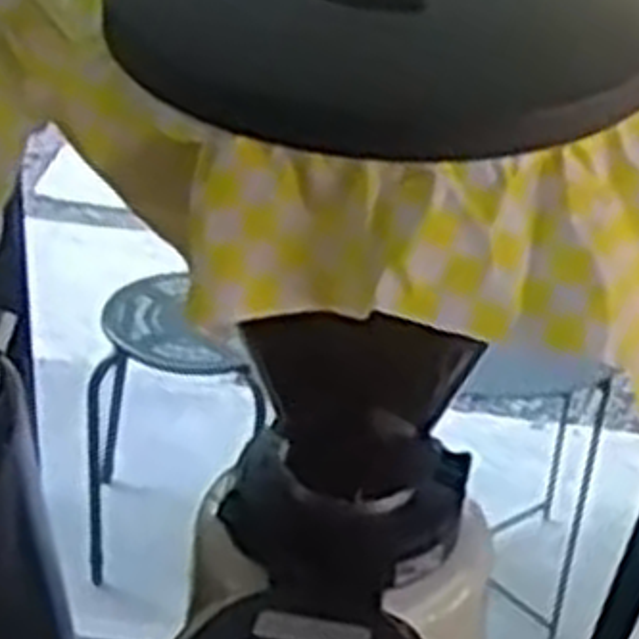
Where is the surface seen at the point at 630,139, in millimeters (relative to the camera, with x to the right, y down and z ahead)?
(105, -61, 503)

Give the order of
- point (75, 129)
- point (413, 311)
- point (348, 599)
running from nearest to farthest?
point (413, 311) < point (75, 129) < point (348, 599)

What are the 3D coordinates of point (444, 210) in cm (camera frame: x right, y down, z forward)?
(3.9, -3.4, 46.5)

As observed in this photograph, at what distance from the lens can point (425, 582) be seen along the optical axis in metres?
0.673

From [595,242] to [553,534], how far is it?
7.231 feet

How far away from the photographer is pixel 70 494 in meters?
2.447

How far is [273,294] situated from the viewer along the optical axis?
487mm

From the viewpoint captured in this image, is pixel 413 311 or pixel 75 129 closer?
pixel 413 311

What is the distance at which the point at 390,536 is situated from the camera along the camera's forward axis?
673mm

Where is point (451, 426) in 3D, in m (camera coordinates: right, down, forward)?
(0.257, 0.210, 2.846)

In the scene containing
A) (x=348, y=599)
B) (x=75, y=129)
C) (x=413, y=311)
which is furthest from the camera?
(x=348, y=599)

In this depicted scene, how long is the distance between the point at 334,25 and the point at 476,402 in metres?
2.358

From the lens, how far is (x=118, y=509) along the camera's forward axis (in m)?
2.517

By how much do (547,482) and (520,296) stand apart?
2.214 meters

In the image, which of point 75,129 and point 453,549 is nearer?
point 75,129

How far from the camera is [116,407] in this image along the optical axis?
250.4 centimetres

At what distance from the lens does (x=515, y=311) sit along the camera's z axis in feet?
1.534

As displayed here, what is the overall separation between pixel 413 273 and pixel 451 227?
19 mm

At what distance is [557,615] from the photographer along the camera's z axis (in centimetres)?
238.7

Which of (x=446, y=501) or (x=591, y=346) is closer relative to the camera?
(x=591, y=346)

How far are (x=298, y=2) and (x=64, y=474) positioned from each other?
1.979 metres

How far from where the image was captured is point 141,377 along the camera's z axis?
253.4 centimetres

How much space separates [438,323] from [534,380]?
2.264 m
